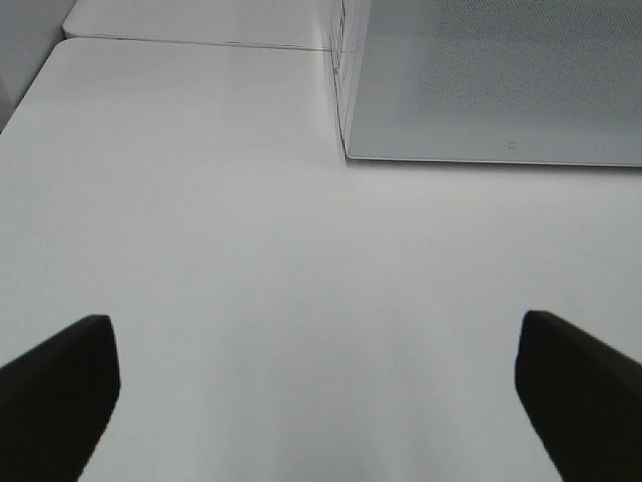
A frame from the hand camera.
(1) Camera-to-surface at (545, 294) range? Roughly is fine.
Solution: 0.42m.
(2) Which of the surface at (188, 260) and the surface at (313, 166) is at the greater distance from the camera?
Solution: The surface at (313, 166).
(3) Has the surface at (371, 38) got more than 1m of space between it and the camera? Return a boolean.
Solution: False
